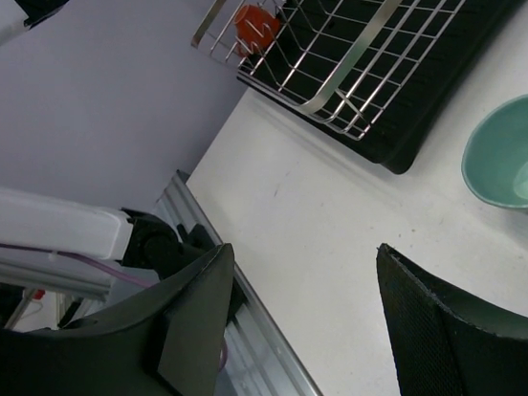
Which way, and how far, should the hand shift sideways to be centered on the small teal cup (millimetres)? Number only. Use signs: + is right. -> 189
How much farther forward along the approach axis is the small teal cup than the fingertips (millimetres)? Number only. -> 151
